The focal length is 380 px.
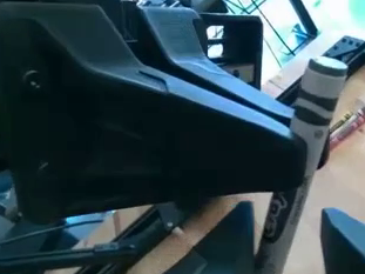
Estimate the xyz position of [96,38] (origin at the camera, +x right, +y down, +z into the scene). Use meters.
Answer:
(-0.022, -0.026, 0.109)

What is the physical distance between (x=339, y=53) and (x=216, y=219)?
1.134 ft

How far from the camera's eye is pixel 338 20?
2.584m

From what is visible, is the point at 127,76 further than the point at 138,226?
No

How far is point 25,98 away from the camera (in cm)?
10.5

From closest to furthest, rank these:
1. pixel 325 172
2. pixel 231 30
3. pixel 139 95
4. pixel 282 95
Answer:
1. pixel 139 95
2. pixel 231 30
3. pixel 325 172
4. pixel 282 95

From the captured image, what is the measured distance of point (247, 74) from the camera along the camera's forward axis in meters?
0.195

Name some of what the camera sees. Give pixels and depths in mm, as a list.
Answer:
- grey crayon (285, 219): 93 mm

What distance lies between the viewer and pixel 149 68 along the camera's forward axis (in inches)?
4.27

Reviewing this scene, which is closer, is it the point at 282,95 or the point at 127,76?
the point at 127,76

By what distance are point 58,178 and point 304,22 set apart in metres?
2.762

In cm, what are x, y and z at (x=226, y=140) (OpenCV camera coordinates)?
(1.1, 0.1, 9.1)

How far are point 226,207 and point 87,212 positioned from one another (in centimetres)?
47.5

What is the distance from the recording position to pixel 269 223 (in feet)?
0.317

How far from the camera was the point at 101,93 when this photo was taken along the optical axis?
103 mm

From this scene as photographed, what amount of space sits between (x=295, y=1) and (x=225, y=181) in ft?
8.855

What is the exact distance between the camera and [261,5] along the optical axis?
3.280 meters

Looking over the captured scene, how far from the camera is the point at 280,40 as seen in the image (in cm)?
282.0
